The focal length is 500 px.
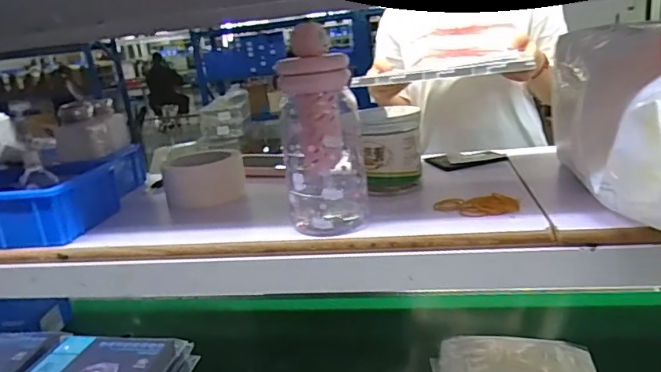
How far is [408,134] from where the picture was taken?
1.828 feet

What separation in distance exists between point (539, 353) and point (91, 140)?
2.009ft

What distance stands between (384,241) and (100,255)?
294 mm

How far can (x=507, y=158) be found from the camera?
2.150 feet

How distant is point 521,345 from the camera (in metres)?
0.587

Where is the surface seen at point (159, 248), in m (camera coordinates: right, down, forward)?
(-0.171, 0.062, 0.503)

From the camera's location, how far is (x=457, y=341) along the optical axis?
24.40 inches

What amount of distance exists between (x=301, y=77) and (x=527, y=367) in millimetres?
398

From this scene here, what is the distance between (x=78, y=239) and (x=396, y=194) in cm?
35.2

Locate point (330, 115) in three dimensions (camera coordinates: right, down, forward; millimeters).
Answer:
(0, -66, 465)

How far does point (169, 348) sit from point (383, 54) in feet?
3.171

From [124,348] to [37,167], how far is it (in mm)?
270

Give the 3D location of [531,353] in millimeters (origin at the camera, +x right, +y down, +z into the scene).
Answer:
(231, 192, 573)

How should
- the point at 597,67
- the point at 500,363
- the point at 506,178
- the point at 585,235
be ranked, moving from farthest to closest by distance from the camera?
the point at 506,178
the point at 500,363
the point at 597,67
the point at 585,235

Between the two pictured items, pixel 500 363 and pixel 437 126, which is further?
pixel 437 126

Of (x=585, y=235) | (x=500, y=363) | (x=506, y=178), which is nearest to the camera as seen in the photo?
(x=585, y=235)

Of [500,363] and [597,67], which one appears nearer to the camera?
[597,67]

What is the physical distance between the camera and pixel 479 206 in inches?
19.67

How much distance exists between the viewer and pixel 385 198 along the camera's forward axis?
1.889ft

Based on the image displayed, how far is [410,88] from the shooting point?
1.166m

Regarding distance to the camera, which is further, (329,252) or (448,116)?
(448,116)

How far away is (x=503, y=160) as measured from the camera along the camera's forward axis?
65.4 cm

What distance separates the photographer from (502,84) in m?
1.075
